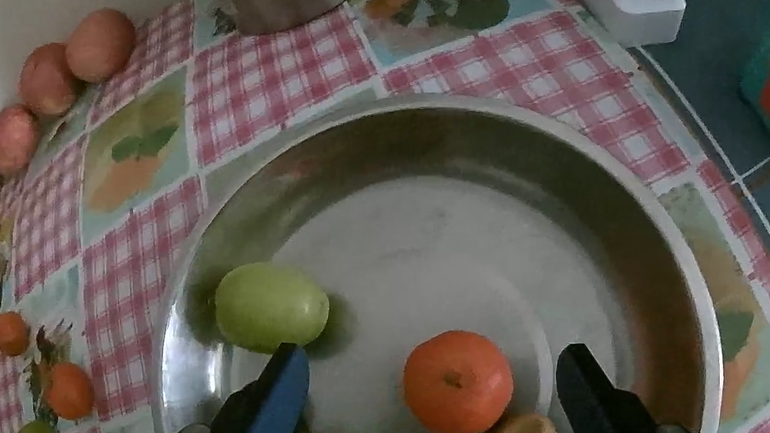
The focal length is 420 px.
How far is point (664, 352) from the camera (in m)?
0.139
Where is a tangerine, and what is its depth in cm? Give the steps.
Pixel: (456, 380)
Edge pixels: (403, 384), (512, 384)
Span in pixels = 512 - 403 = 109 px
Real span ≈ 3.8 cm
Depth = focal length × real span / span in pixels = 420 × 3.8 / 109 = 14.6 cm
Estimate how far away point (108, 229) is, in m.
0.228
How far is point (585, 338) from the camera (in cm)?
16.1
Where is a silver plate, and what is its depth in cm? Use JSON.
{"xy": [433, 216], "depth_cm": 19.0}
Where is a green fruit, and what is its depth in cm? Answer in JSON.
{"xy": [268, 306], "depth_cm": 15.5}
